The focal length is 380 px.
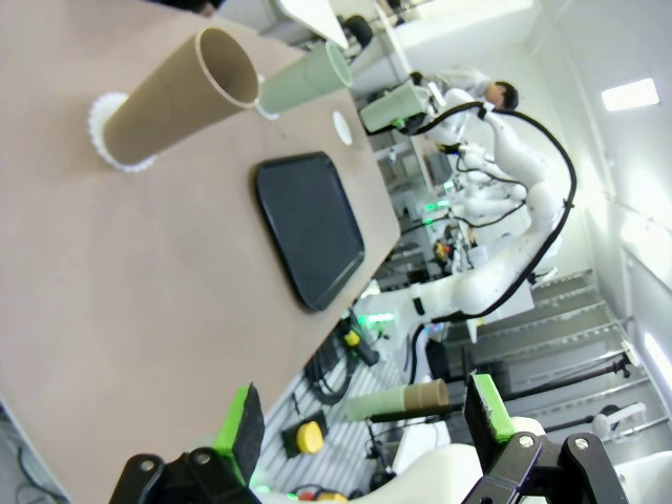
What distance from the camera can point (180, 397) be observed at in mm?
352

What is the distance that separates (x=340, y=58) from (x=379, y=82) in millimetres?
3610

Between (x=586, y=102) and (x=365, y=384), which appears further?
(x=586, y=102)

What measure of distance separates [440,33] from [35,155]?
398.1cm

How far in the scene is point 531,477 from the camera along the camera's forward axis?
82 mm

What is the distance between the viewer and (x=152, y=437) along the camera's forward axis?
0.31m

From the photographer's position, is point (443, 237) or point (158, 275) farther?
point (443, 237)

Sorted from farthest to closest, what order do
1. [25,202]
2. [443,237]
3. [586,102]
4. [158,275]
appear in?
[586,102] > [443,237] > [158,275] > [25,202]

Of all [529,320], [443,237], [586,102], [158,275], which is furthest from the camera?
[529,320]

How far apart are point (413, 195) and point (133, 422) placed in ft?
8.57

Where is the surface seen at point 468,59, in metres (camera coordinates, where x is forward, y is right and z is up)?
(4.201, 1.686, 2.513)

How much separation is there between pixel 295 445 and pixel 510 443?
0.70 metres

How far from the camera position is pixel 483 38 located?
359.9 centimetres

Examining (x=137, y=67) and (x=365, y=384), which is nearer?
(x=137, y=67)

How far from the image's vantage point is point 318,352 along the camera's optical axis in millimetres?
858

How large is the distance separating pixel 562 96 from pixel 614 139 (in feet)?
3.85

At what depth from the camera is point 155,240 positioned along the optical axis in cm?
38.0

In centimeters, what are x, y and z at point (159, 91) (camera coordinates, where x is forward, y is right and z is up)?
(28.5, -15.2, 14.3)

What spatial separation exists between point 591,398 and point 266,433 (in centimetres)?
365.1

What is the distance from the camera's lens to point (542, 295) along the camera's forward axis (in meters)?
4.75

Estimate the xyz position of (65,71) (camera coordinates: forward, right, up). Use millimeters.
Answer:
(297, -284, 196)

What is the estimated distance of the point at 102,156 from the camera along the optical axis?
0.34 metres

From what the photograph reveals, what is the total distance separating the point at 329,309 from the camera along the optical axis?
26.89 inches
